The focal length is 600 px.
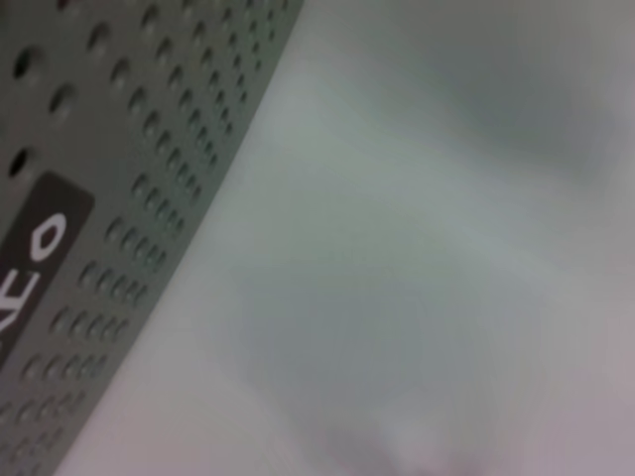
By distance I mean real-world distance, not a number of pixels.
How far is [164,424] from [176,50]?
0.405 ft

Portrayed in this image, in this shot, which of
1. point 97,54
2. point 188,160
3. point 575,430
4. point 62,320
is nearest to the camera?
point 97,54

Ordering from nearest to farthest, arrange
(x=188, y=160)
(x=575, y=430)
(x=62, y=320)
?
(x=62, y=320) < (x=188, y=160) < (x=575, y=430)

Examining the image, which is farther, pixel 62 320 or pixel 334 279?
pixel 334 279

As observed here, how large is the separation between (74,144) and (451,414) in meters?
0.15

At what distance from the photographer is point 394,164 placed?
20.7 cm

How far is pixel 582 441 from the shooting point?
0.636 ft

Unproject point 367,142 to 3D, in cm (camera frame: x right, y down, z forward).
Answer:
(1.9, -3.4, 20.7)

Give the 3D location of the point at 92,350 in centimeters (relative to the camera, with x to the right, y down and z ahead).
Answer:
(-5.2, 2.6, 14.5)

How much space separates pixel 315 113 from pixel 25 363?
12.9 centimetres

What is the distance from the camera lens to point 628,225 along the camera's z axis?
0.21 meters

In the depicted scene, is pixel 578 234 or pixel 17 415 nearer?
pixel 17 415

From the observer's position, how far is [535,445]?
19.3 centimetres

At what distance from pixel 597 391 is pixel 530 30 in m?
0.12

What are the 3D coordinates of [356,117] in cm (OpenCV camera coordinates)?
(1.6, -4.3, 20.9)

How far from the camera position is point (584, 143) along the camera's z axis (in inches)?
8.25

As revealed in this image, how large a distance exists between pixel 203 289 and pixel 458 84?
112 millimetres

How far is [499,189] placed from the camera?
20.6 cm

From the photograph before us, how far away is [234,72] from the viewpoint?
0.503ft

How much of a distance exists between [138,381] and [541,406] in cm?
12.9

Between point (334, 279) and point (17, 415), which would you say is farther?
point (334, 279)

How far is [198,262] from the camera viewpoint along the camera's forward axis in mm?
199

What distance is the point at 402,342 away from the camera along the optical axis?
19.7cm
